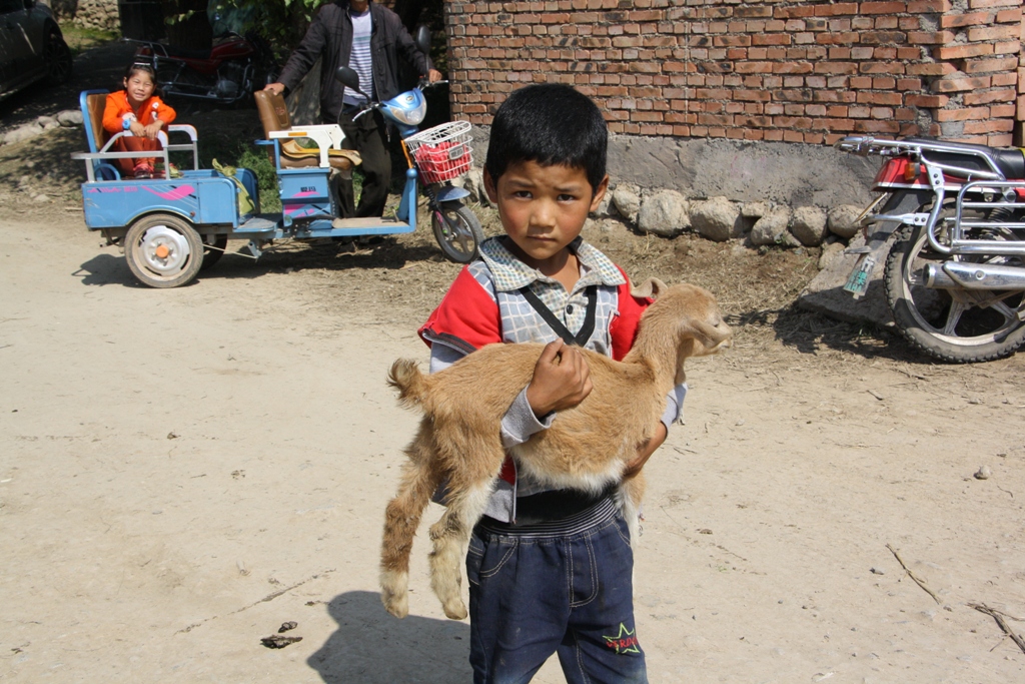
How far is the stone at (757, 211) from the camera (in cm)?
742.2
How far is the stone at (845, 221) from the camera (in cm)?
685.5
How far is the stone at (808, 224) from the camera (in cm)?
705.9
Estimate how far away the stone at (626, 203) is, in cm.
829.7
